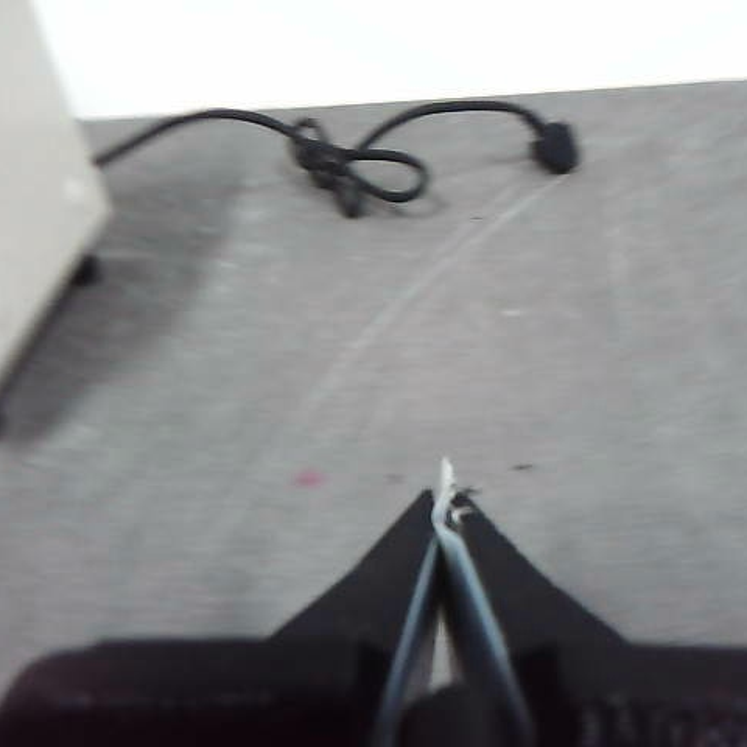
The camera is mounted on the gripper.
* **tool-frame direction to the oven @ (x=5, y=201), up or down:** up
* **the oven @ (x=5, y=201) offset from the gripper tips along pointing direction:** 22.4 centimetres
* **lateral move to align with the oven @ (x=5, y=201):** left by 20.1 centimetres
